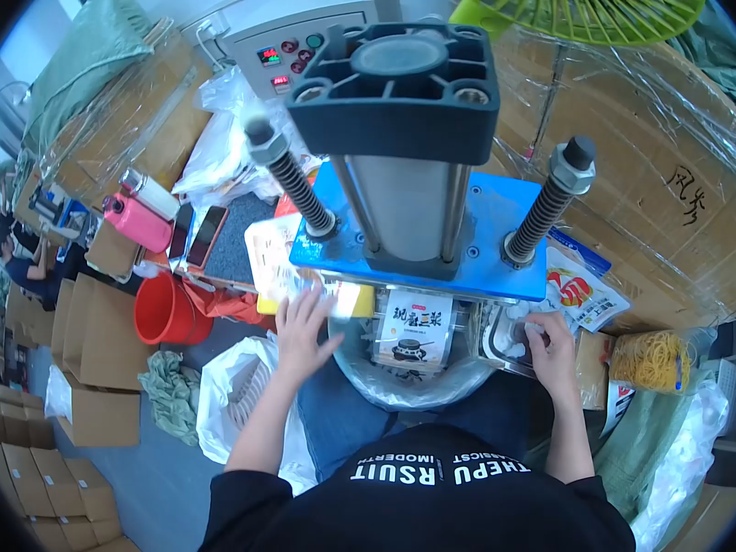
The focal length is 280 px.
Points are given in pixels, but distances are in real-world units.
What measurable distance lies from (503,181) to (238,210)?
57.2 centimetres

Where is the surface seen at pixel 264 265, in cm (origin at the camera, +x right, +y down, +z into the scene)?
(-17.8, -1.7, 46.7)

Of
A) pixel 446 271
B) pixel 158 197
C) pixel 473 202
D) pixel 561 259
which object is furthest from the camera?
pixel 158 197

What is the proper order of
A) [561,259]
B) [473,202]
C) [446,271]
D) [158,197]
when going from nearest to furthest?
[446,271] < [473,202] < [561,259] < [158,197]

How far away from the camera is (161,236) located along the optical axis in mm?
610

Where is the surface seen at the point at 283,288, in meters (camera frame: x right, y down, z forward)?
(-0.145, 0.021, 0.474)

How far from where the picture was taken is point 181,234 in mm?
639

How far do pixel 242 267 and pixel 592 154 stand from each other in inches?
22.92

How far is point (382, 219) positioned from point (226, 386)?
2.738ft

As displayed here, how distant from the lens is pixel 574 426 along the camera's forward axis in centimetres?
26.3

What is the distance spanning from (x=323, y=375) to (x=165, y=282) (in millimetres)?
940

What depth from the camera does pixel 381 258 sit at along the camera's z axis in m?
0.221

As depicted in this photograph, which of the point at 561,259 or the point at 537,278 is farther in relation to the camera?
the point at 561,259

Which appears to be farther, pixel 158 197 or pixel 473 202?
pixel 158 197

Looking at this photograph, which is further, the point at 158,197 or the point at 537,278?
the point at 158,197

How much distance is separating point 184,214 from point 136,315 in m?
0.857

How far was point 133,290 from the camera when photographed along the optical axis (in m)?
1.119

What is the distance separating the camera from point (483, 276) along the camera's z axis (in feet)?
0.717

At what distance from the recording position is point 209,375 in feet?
2.485

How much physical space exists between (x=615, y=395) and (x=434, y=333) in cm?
34.0

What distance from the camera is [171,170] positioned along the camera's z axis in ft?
2.131

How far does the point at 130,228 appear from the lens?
1.690 feet

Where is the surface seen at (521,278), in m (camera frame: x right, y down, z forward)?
(0.128, 0.002, 0.213)
